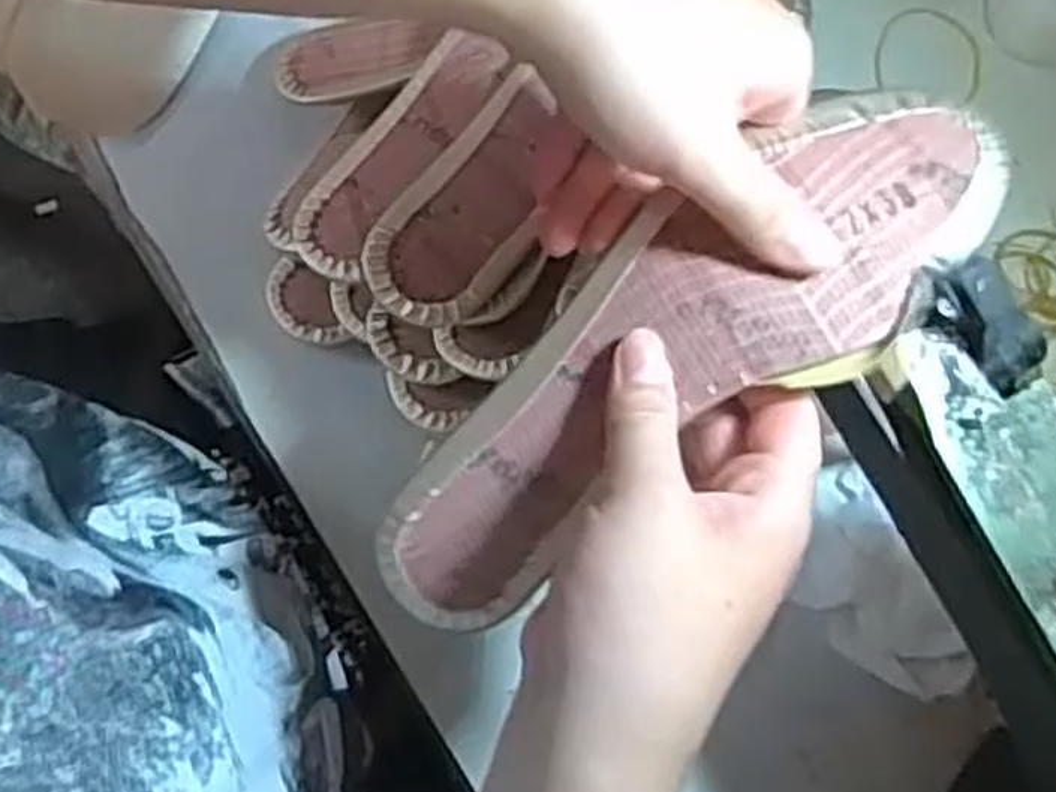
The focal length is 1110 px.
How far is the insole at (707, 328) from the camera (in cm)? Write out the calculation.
Endpoints: (377, 564), (990, 132)
Physical span ≈ 23.9 cm
Span in pixels = √((990 - 377)² + (564 - 132)²) = 750 px
Depth = focal length · physical span / span in pixels = 1110 · 23.9 / 750 = 35.4 cm
